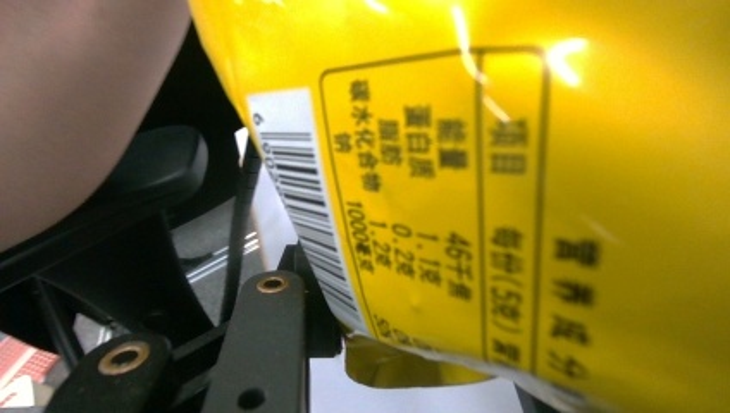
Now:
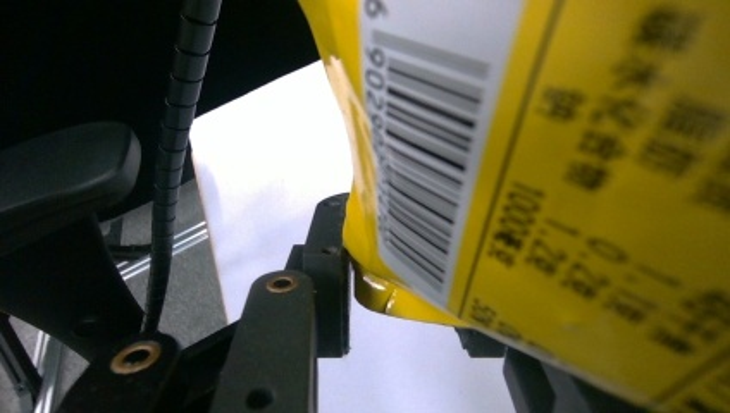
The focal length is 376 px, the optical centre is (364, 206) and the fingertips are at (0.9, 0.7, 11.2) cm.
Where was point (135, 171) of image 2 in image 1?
[202, 170]
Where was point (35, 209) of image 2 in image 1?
[117, 202]
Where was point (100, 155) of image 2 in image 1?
[173, 154]
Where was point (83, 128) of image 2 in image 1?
[158, 132]
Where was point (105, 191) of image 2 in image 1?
[176, 188]
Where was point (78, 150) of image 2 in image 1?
[154, 151]
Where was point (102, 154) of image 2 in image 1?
[175, 153]
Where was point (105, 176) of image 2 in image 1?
[177, 173]
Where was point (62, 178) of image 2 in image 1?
[143, 173]
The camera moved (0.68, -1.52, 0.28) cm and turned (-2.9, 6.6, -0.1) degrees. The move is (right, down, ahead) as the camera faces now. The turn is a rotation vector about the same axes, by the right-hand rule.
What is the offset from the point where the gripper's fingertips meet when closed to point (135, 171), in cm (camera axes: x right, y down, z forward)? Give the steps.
Match in image 1: (202, 170)
Lens distortion: small
With the camera's turn undone = (202, 170) rotated by (2.9, -6.6, 0.1) degrees = (147, 148)
Shift in y = 148 − 171 = -23 px
Pixels from centre = 148 − 206 = -58 px
Depth = (focal length × move down − pixels from centre × move ahead) ÷ shift = (376 × (-1.52) − (-58) × 0.28) ÷ (-23) = (-571.52 − (-16.24)) ÷ (-23) = -555.28 ÷ (-23) = 24.1 cm
Right of the camera ≈ -14.8 cm
Down from the camera ≈ -2.3 cm
Offset = (right, down, depth) − fingertips = (-14.8, -2.3, 24.1) − (0.9, 0.7, 11.2) = (-15.7, -3.0, 12.9) cm
If I closed now, would that point be between the fingertips? no
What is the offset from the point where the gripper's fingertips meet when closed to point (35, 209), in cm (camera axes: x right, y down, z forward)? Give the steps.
Match in image 1: (117, 202)
Lens distortion: small
With the camera's turn undone = (117, 202) rotated by (2.9, -6.6, 0.1) degrees = (49, 181)
Shift in y = 181 − 209 = -28 px
Pixels from centre = 181 − 206 = -25 px
Depth = (focal length × move down − pixels from centre × move ahead) ÷ shift = (376 × (-1.52) − (-25) × 0.28) ÷ (-28) = (-571.52 − (-7)) ÷ (-28) = -564.52 ÷ (-28) = 20.2 cm
Right of the camera ≈ -17.9 cm
Down from the camera ≈ 0.2 cm
Offset = (right, down, depth) − fingertips = (-17.9, 0.2, 20.2) − (0.9, 0.7, 11.2) = (-18.8, -0.5, 9.0) cm
If I closed now, would that point be between the fingertips? no
